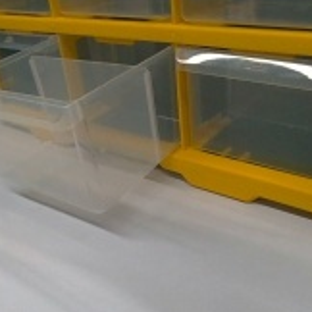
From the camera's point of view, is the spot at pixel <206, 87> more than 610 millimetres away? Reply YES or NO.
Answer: NO
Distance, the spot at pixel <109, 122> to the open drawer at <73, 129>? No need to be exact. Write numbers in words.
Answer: twenty-nine millimetres
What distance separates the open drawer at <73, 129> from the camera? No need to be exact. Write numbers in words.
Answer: two hundred thirty-one millimetres
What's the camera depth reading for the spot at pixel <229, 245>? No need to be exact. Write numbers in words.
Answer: two hundred sixty-four millimetres
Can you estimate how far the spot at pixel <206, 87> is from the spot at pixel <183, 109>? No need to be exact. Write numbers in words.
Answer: twenty-six millimetres
